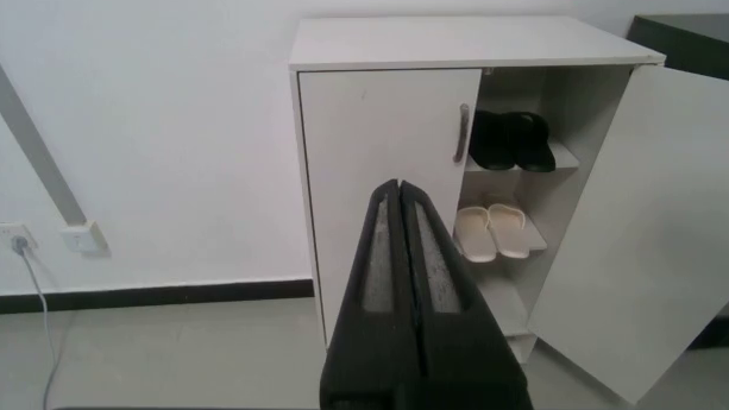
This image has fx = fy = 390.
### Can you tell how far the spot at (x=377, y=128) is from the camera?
The estimated depth of the spot at (x=377, y=128) from the camera is 56.8 cm.

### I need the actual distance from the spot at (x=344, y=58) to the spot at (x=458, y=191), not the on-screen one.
From the spot at (x=344, y=58) to the spot at (x=458, y=191) it is 28.7 cm.

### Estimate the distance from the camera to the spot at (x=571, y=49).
The camera depth at the spot at (x=571, y=49) is 56.9 cm.

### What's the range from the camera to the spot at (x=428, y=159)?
The range from the camera to the spot at (x=428, y=159) is 61.1 cm.

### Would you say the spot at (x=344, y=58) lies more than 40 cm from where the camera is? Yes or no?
Yes

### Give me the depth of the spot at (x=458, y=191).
The distance between the lens and the spot at (x=458, y=191) is 65.4 cm.

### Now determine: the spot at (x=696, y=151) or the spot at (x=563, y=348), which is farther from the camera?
Seen from the camera, of the spot at (x=696, y=151) and the spot at (x=563, y=348) the further one is the spot at (x=563, y=348).

